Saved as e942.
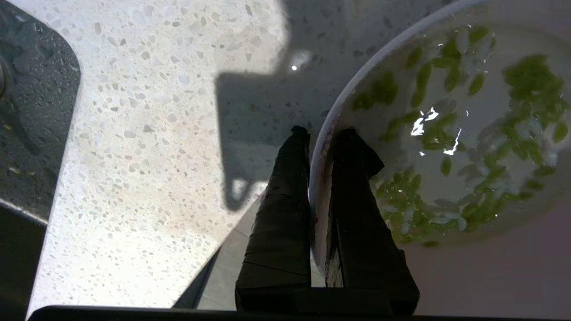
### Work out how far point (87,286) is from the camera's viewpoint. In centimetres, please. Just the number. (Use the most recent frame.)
21.9

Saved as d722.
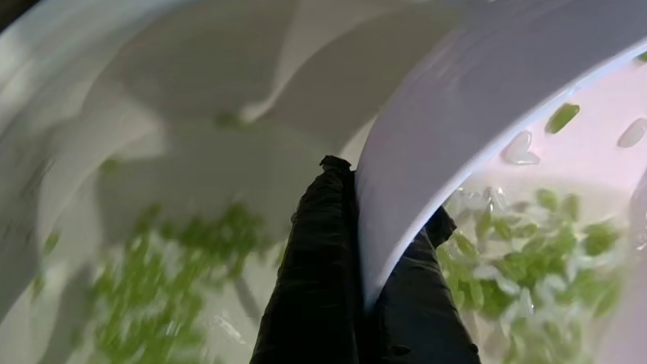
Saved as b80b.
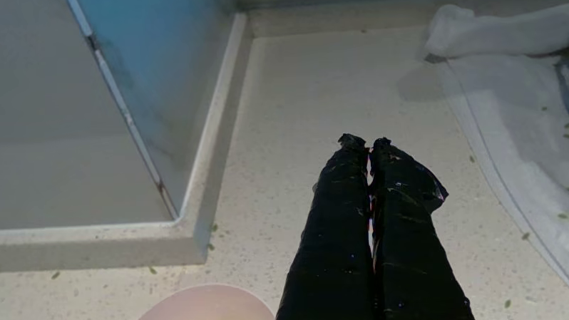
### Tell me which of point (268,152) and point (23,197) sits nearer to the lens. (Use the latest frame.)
point (23,197)

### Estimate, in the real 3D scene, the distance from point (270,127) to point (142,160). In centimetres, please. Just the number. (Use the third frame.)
21.6

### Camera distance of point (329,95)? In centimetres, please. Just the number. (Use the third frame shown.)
58.1

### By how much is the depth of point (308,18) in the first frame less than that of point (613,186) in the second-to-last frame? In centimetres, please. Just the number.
6.4

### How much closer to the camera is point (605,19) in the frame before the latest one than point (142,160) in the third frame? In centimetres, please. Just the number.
26.6

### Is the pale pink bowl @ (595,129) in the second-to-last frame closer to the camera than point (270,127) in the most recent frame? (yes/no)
yes

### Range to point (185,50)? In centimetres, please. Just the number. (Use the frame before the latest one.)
20.1

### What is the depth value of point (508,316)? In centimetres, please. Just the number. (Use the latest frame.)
33.7

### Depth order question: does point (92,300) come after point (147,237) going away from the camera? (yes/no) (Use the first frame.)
yes

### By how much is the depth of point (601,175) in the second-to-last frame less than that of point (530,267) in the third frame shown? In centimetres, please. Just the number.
20.5

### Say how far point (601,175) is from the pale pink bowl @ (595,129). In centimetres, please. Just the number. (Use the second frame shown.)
1.7

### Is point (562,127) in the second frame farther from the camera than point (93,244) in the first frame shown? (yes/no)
no

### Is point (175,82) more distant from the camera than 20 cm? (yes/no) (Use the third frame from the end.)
no

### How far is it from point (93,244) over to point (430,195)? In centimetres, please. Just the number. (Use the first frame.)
20.5

